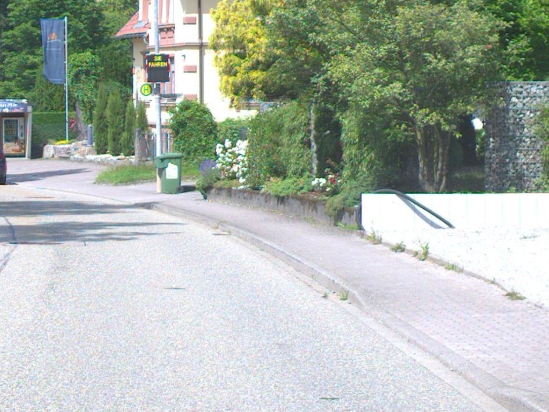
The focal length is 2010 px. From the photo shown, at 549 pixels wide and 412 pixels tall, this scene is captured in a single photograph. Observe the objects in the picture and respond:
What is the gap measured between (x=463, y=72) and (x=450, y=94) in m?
0.58

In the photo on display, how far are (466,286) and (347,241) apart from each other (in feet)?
25.6

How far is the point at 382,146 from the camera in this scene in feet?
106

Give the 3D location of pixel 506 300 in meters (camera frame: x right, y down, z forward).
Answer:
(2.13, 0.86, 18.63)

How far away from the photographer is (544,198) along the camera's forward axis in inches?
1151

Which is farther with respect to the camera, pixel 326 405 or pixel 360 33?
pixel 360 33

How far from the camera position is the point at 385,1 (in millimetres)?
29539

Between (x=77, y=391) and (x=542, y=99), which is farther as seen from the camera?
(x=542, y=99)

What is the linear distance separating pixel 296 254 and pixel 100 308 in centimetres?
859

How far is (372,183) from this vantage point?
3138 centimetres

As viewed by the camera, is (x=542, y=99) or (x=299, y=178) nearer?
(x=542, y=99)

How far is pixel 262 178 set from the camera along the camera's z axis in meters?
43.2

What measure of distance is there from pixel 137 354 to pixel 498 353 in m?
2.59

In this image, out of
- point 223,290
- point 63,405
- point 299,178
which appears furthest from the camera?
point 299,178

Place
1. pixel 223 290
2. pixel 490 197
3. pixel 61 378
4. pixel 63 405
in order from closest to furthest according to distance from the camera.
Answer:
pixel 63 405, pixel 61 378, pixel 223 290, pixel 490 197

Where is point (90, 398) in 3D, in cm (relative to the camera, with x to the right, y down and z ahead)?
(-111, 116, 1211)

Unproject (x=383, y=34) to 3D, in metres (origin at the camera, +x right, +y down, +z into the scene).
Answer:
(1.64, -2.56, 30.31)

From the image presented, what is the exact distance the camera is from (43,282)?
2172cm

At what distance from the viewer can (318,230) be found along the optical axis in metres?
31.0

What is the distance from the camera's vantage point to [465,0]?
30.5 metres

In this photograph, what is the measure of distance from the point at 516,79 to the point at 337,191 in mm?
6789

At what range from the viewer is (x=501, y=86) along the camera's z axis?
3087cm

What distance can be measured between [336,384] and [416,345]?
8.29 ft
